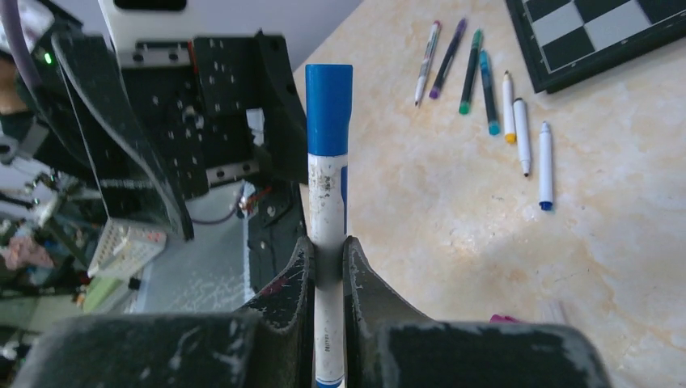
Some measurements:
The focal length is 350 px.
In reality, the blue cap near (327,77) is 1.5 centimeters wide.
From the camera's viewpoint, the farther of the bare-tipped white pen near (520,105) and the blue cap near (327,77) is the bare-tipped white pen.
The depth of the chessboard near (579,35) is 30.4 centimeters.
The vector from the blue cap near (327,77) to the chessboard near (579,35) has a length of 30.3 centimeters.
